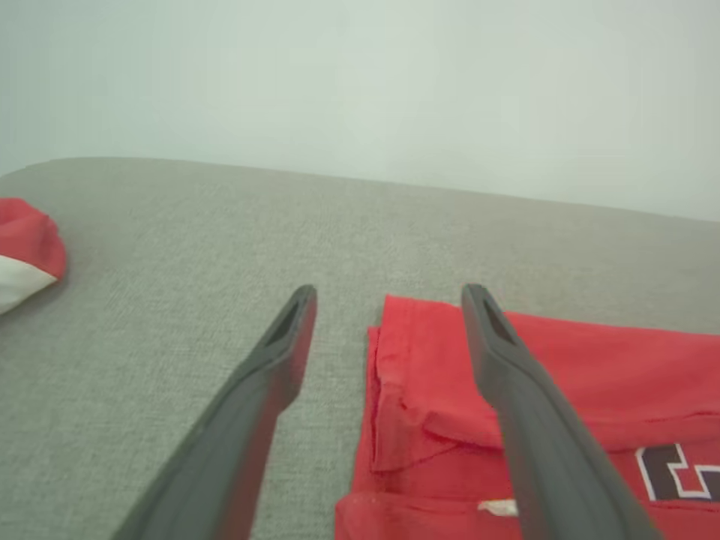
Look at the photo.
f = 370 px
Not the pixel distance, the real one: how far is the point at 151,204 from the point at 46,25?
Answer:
Around 373 mm
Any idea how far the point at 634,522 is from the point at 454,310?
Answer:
Around 172 mm
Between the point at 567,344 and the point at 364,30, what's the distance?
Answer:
Around 451 mm
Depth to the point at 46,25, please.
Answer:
Around 465 mm
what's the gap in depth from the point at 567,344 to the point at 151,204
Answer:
Around 112 mm
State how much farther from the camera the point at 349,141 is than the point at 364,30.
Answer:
Around 80 mm
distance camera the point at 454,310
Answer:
Around 216 mm
